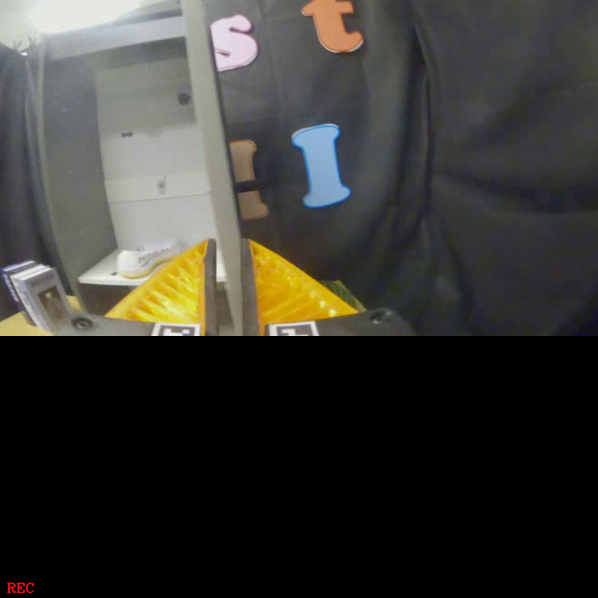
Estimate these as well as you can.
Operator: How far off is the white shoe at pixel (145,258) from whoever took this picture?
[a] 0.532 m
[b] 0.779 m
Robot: [a]
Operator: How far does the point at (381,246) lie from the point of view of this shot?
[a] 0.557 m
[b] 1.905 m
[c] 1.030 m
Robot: [c]
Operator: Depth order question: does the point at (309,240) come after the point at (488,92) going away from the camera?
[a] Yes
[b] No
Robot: [a]
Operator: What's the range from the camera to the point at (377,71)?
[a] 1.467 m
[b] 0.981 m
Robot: [b]
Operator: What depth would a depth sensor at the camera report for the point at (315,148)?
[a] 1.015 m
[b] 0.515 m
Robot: [a]
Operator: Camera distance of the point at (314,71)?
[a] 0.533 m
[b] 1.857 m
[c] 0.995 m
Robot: [c]
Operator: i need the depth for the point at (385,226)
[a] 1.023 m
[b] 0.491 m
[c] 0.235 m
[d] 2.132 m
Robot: [a]
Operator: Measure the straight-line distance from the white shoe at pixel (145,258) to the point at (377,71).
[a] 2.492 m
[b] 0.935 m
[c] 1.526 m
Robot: [b]
